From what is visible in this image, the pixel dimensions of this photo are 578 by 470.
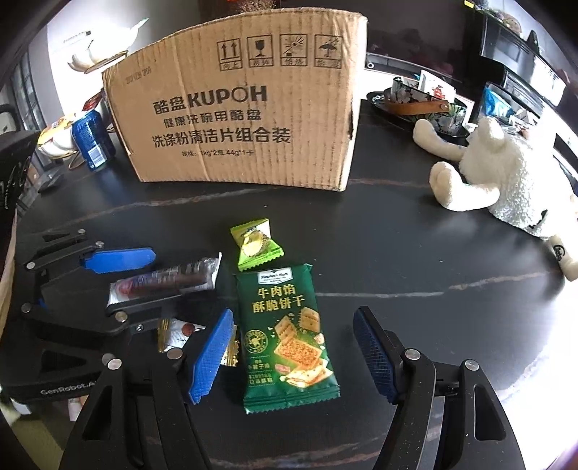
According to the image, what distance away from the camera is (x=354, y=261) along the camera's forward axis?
0.154 m

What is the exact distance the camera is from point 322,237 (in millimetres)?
167

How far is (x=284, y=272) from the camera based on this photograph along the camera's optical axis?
0.136 metres

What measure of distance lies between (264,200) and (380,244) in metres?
0.104

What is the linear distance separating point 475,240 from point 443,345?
0.116 metres

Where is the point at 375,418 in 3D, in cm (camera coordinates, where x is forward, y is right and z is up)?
(9.4, 4.7, -9.7)

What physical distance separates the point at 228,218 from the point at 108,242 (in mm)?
138

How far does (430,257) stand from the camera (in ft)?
0.504

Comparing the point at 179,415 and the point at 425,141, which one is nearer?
the point at 179,415

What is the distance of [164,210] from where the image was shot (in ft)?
0.626

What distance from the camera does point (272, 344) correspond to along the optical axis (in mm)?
113

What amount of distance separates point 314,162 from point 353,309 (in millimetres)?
113

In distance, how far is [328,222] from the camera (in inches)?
6.88

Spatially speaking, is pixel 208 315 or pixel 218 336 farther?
pixel 208 315

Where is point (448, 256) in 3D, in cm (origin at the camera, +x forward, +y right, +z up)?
(15.3, 13.0, -0.7)

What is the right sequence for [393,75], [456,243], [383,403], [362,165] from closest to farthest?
1. [383,403]
2. [456,243]
3. [362,165]
4. [393,75]

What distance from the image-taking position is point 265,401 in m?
0.098
